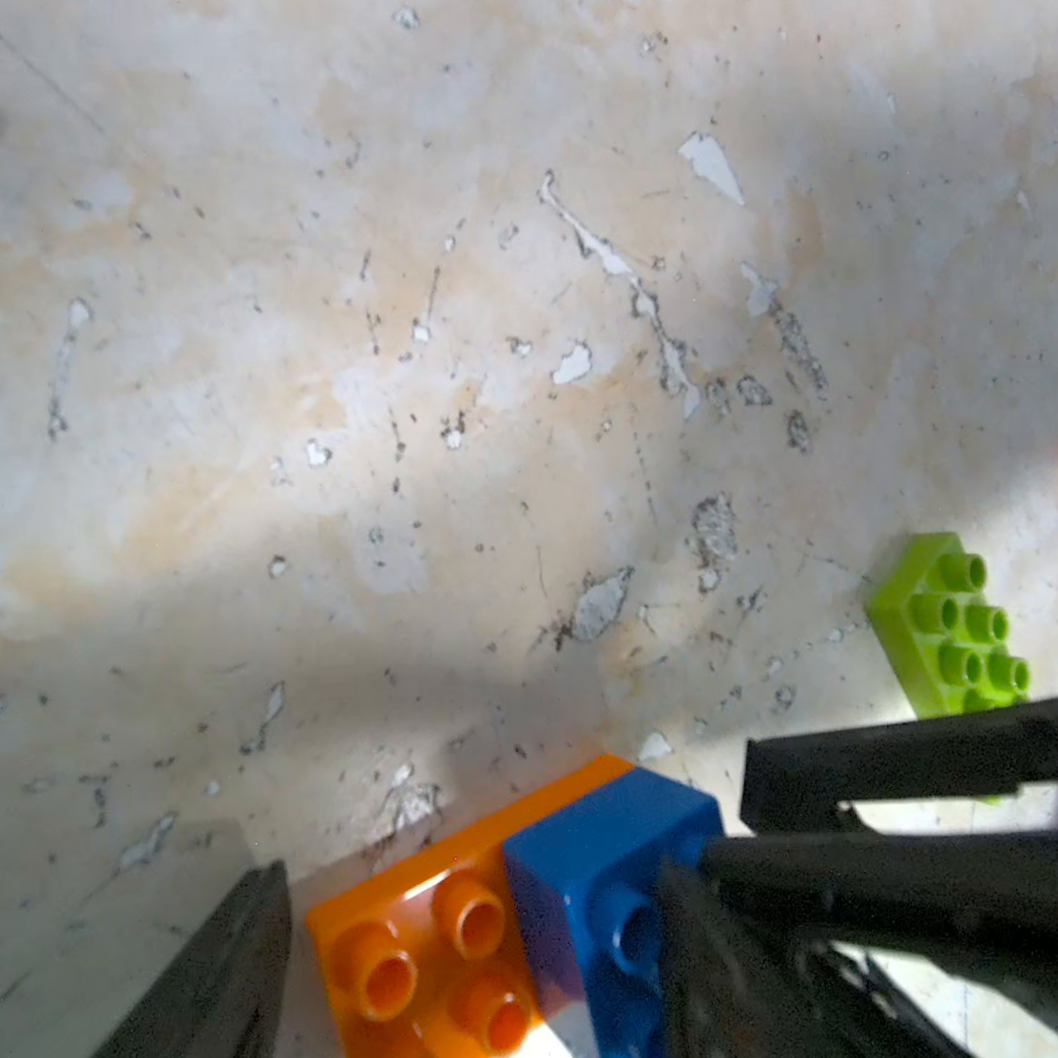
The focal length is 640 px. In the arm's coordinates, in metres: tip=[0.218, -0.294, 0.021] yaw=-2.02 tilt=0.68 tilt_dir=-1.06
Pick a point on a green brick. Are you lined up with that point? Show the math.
Green brick: at (947, 626)
Spot straight below the gripper: (476, 900)
Offset right in the picture ≈ 0.124 m
Offset up in the picture ≈ 0.035 m
Picture right, in the arm's axes = (cos(yaw), sin(yaw)) = (cos(-2.02), sin(-2.02)) = (-0.434, -0.901)
Picture up, in the arm's axes = (-sin(yaw), cos(yaw)) = (0.901, -0.434)
Move = offset right · picture right + offset up · picture up = 0.124 · (-0.434, -0.901) + 0.035 · (0.901, -0.434) = (-0.022, -0.127) m
New position = tip + move = (0.218, -0.294) + (-0.022, -0.127) = (0.196, -0.421) m
Length of the move = √((-0.022)² + (-0.127)²) = 0.129 m
Lined up (within 0.02 m)? 0.129 ≥ 0.02, so no
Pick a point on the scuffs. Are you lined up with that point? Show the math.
Scuffs: at (611, 260)
Spot straight below the gripper: (476, 900)
Offset right in the picture ≈ 0.035 m
Offset up in the picture ≈ 0.105 m
Picture right, in the arm's axes = (cos(yaw), sin(yaw)) = (cos(-2.02), sin(-2.02)) = (-0.434, -0.901)
Picture up, in the arm's axes = (-sin(yaw), cos(yaw)) = (0.901, -0.434)
Move = offset right · picture right + offset up · picture up = 0.035 · (-0.434, -0.901) + 0.105 · (0.901, -0.434) = (0.079, -0.077) m
New position = tip + move = (0.218, -0.294) + (0.079, -0.077) = (0.297, -0.371) m
Length of the move = √(0.079² + (-0.077)²) = 0.110 m
Lined up (within 0.02 m)? 0.110 ≥ 0.02, so no
